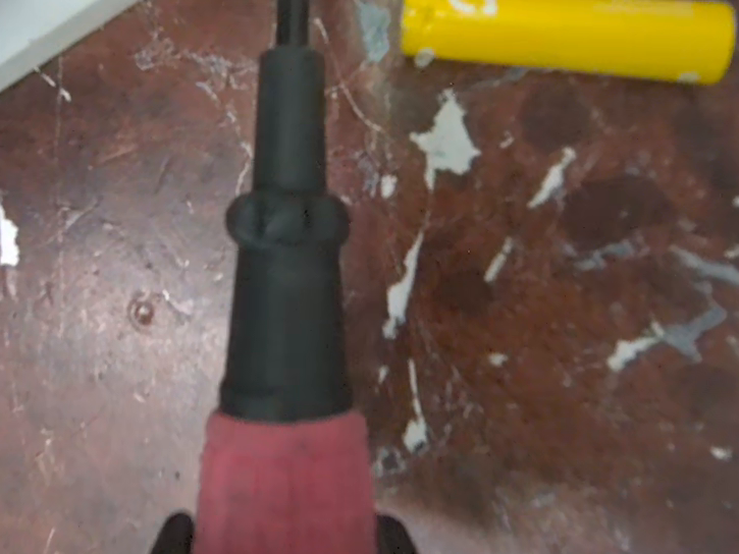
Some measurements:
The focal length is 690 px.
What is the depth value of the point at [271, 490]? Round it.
8 cm
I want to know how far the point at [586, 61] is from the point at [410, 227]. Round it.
4 cm
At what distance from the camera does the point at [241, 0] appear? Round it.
11 cm
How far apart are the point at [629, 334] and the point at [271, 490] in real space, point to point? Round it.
6 cm
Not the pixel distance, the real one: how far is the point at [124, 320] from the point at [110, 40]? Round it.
5 cm
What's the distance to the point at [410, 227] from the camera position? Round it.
11 cm
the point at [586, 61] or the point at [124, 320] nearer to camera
the point at [586, 61]
